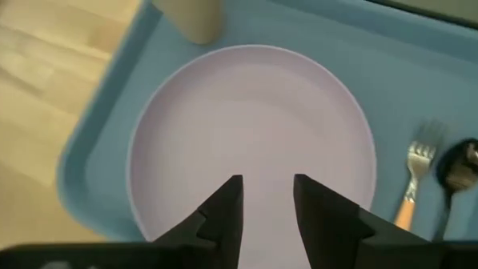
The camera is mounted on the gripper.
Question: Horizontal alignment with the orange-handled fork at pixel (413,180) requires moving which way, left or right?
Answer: I'm going with right.

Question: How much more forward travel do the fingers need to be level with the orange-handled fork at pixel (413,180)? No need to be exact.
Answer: Roughly 139 millimetres.

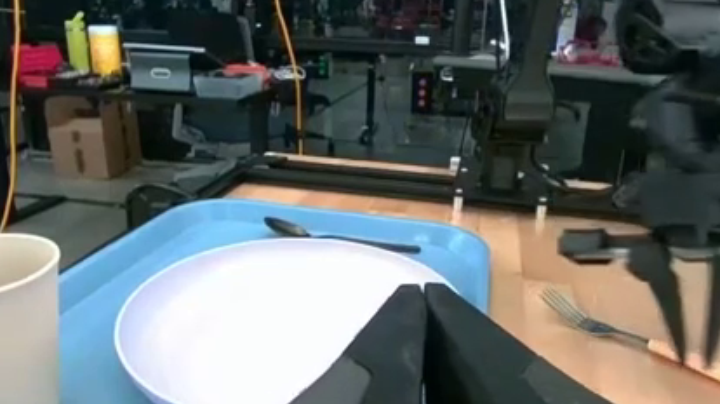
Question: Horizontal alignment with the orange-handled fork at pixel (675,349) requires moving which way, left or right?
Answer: I'm going with right.

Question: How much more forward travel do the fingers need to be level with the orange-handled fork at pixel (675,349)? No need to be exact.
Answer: Roughly 247 millimetres.

